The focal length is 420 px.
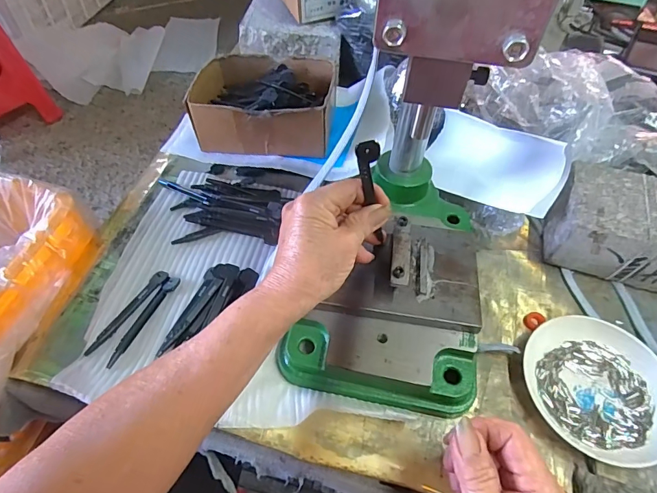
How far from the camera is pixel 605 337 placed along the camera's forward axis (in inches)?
15.20

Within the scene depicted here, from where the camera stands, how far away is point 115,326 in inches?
14.66

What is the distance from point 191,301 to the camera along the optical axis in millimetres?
390

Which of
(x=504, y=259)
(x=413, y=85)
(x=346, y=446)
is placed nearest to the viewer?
(x=413, y=85)

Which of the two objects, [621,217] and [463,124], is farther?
[463,124]

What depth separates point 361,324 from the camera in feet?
1.137

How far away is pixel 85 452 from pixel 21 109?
4.500 ft

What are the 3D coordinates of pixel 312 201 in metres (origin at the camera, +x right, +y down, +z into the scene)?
(-0.011, -0.031, 0.293)

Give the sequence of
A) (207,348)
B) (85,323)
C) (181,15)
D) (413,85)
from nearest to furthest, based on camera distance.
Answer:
(413,85)
(207,348)
(85,323)
(181,15)

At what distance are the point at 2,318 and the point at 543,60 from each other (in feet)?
1.902

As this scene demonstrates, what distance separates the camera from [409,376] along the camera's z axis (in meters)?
0.328

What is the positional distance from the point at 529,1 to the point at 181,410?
0.912ft

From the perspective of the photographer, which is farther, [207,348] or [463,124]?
[463,124]

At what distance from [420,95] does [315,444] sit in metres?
0.259

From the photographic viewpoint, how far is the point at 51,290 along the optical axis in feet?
1.345

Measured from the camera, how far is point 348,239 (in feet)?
0.989

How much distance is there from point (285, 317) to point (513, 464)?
0.160 m

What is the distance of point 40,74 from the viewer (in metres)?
1.269

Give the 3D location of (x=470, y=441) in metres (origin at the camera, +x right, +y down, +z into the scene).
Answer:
(0.084, 0.115, 0.253)

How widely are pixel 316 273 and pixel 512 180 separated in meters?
0.263

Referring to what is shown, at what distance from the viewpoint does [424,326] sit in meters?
0.346

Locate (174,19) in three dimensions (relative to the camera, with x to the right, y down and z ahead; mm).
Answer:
(-571, -841, 1543)

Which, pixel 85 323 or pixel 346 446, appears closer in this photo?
pixel 346 446
